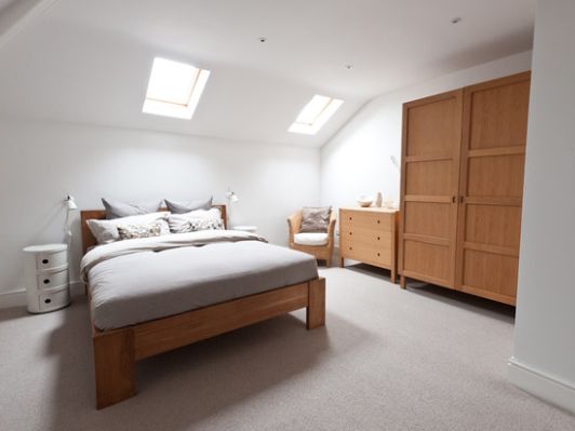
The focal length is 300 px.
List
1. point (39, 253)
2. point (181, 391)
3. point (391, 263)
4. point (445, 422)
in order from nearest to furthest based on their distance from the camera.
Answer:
point (445, 422), point (181, 391), point (39, 253), point (391, 263)

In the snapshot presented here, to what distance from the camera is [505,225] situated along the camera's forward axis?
2.41 meters

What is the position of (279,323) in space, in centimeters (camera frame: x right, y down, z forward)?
(-6, 90, 255)

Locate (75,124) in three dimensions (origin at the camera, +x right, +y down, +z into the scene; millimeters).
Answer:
(-2246, -963, 3315)

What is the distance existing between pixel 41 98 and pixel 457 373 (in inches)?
161

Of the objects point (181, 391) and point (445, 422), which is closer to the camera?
point (445, 422)

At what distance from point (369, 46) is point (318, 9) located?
78cm

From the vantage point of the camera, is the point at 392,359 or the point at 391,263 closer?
the point at 392,359

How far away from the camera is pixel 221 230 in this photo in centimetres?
342

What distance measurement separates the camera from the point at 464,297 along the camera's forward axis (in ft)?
9.99

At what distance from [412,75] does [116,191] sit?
3.65 m

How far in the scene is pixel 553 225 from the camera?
1.55 metres

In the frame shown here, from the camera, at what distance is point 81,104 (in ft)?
10.3

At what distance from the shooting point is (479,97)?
2538mm

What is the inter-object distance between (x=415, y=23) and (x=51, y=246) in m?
3.76

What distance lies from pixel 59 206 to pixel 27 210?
0.26 metres

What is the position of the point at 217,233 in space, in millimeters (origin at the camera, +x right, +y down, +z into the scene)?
(-701, 186, 3112)

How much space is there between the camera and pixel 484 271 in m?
2.56

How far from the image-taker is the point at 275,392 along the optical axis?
1679 millimetres

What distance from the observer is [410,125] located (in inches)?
123

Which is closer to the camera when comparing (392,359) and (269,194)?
(392,359)

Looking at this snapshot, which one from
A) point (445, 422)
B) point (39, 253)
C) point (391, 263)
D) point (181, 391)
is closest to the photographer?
point (445, 422)

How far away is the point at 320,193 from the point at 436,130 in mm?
2573
